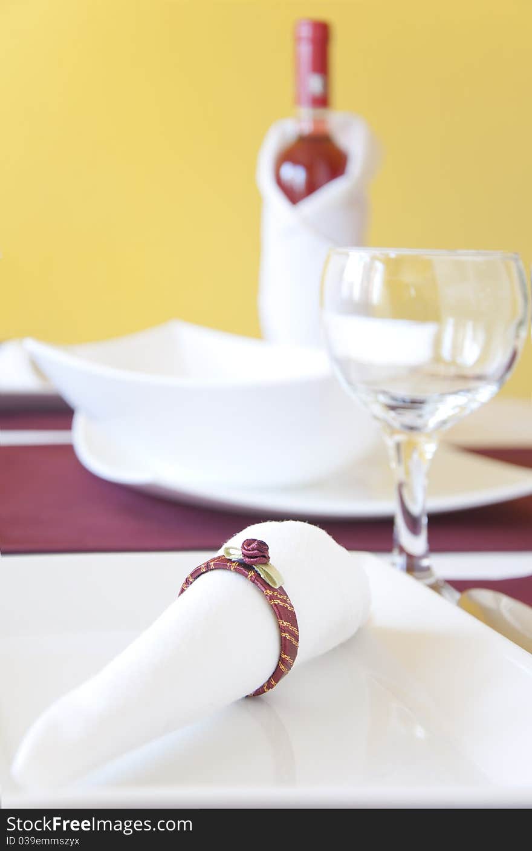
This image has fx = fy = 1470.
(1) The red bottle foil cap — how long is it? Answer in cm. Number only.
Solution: 7.0
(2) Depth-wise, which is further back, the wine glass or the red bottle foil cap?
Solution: red bottle foil cap
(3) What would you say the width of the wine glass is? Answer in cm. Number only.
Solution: 8.7
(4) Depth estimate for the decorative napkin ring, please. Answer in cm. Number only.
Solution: 55.2
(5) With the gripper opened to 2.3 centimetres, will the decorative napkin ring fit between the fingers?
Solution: No.
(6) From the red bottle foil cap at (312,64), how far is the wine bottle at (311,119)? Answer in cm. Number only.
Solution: 4.3
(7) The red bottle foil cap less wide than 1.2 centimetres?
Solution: No.
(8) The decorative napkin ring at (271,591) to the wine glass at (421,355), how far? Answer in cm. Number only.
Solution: 18.6
